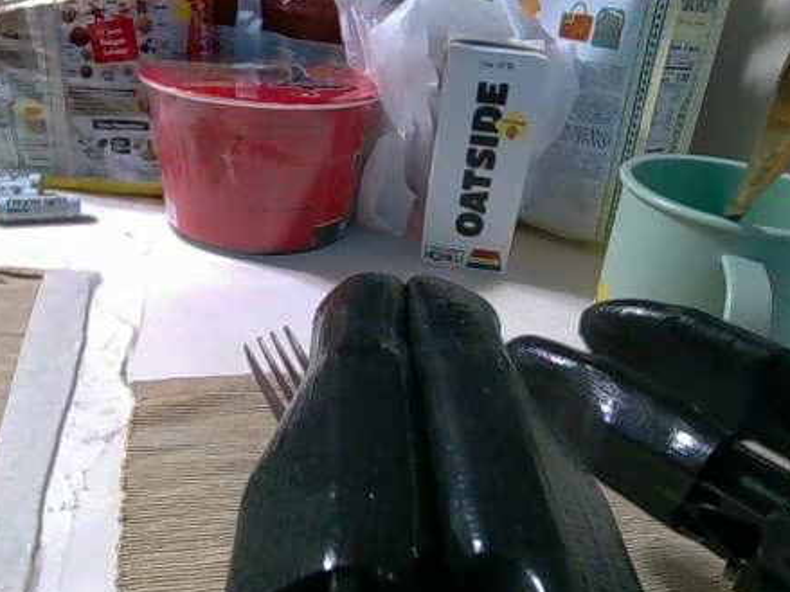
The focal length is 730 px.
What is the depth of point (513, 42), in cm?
34.3
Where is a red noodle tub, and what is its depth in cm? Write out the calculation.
Position in the image: (260, 139)
Edge pixels: (159, 158), (359, 158)
Span in pixels = 359 - 159 = 200 px
Real span ≈ 10.6 cm
Distance = focal length × real span / span in pixels = 730 × 10.6 / 200 = 38.7 cm
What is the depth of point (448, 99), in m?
0.347
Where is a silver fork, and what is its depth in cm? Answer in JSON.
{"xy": [281, 367], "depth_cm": 28.9}
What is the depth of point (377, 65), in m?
0.358
